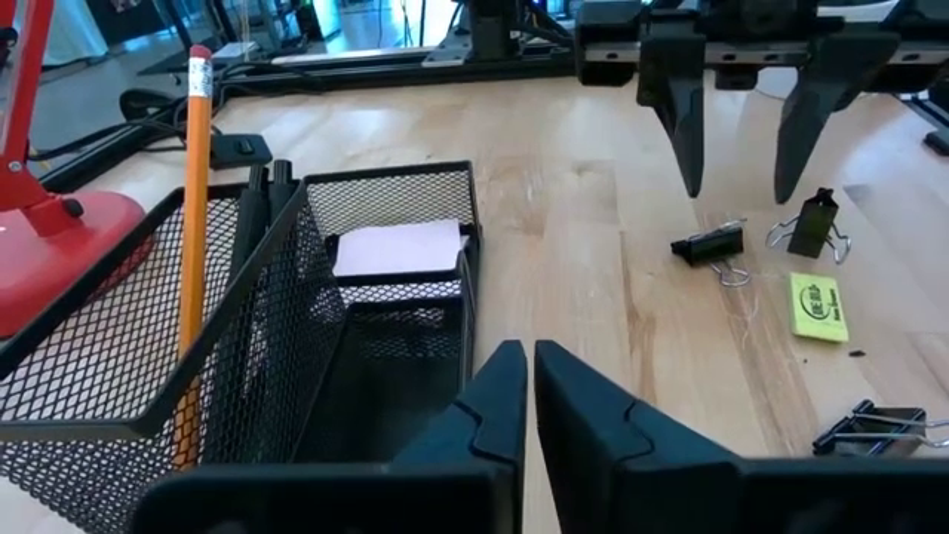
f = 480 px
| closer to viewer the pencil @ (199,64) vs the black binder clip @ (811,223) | the pencil |
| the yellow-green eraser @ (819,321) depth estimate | 218 millimetres |
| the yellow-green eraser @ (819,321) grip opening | 22 millimetres |
